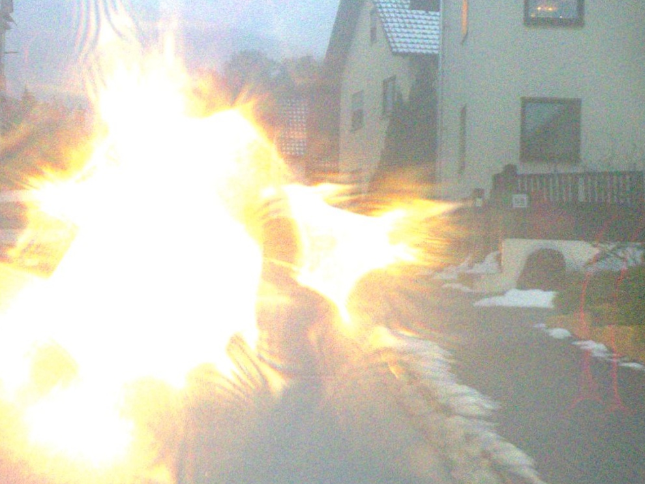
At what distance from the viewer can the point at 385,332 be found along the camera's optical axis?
2627 centimetres

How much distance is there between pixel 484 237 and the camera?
45038mm

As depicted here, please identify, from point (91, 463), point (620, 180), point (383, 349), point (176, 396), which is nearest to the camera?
point (91, 463)

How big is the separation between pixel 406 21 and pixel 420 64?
5.10 feet

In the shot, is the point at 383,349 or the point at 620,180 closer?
the point at 383,349

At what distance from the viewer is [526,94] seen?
45381 millimetres

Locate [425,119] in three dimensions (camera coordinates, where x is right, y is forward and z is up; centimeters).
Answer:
(321, 6952, 380)

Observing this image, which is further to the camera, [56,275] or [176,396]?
[56,275]

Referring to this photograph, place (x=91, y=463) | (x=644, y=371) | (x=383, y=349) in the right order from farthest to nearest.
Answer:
(x=383, y=349), (x=644, y=371), (x=91, y=463)

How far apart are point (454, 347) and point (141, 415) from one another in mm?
6194

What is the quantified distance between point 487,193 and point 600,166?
11.9 ft

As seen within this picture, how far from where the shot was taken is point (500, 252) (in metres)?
42.5

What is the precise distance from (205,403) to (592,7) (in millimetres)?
28674

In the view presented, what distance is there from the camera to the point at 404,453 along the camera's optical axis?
46.7ft

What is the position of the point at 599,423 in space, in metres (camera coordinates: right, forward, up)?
(1.89, 15.27, -1.22)

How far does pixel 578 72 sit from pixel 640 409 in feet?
96.5

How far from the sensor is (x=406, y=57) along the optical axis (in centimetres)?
7777

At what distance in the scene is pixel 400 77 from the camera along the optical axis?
257 ft

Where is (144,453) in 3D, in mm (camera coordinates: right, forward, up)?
(-1107, 13895, -1310)

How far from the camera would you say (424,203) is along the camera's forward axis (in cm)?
5526

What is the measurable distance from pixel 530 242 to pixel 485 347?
1425 cm

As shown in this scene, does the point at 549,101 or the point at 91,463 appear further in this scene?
the point at 549,101

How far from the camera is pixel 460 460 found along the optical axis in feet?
45.6
